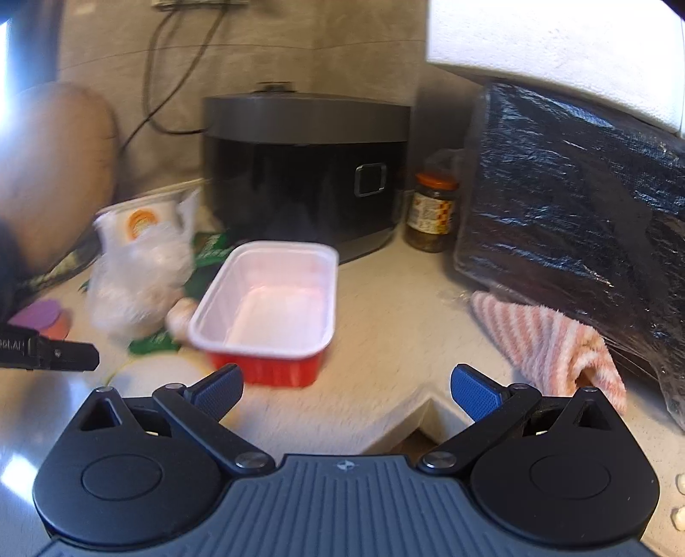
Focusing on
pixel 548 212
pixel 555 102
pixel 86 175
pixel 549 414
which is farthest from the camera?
pixel 86 175

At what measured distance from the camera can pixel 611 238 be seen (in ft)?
0.72

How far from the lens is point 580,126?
20.2 cm

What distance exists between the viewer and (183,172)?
1.807ft

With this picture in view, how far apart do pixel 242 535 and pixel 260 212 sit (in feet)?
1.22

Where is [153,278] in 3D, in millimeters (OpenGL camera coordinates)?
(-188, 12, -272)

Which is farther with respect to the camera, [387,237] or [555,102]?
[387,237]

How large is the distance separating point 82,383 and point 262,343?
0.19m

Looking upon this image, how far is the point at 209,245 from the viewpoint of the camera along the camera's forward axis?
41.3 centimetres

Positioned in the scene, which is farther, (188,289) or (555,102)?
(188,289)

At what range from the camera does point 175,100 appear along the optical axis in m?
0.46

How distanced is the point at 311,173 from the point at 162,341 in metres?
0.24

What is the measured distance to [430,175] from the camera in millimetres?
451

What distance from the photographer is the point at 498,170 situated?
29.3 cm

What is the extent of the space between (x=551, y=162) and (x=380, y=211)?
226 mm

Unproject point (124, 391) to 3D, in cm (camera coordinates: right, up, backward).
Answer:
(-19.8, -9.0, -22.5)

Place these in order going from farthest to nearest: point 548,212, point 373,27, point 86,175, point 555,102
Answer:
point 373,27 > point 86,175 > point 548,212 > point 555,102

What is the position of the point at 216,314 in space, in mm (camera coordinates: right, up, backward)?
(-119, -21, -276)

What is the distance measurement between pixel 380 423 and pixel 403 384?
4.9 centimetres

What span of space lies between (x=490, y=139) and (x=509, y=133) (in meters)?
0.02

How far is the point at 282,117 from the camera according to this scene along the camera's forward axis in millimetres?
297

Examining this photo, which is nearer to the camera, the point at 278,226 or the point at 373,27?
the point at 278,226

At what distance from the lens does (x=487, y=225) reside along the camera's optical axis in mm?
329
